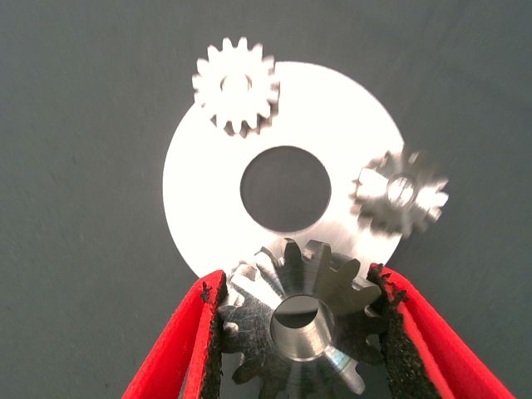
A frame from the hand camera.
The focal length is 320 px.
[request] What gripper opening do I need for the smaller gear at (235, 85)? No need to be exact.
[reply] My estimate is 44 mm.
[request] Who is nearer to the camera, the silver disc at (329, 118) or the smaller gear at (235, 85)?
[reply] Pretty sure it's the smaller gear.
